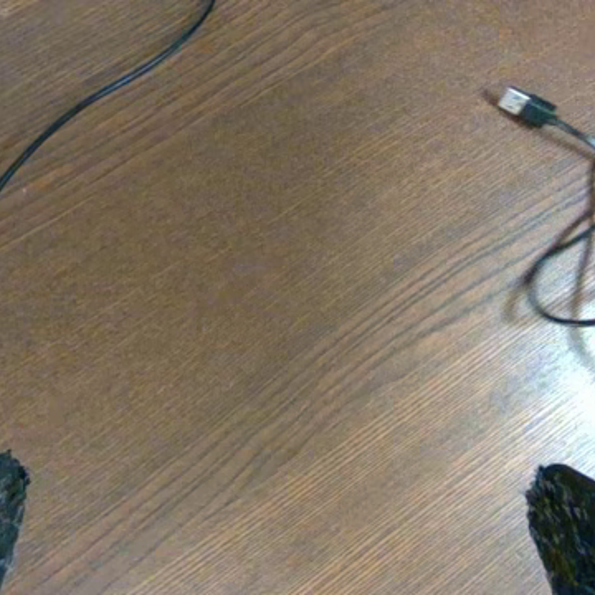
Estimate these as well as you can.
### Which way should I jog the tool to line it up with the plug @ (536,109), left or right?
right

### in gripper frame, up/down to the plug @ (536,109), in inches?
up by 1.4 inches

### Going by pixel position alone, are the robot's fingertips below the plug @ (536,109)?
yes

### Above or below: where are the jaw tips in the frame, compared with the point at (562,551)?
above

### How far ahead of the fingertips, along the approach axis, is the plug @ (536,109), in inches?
around 9.9 inches

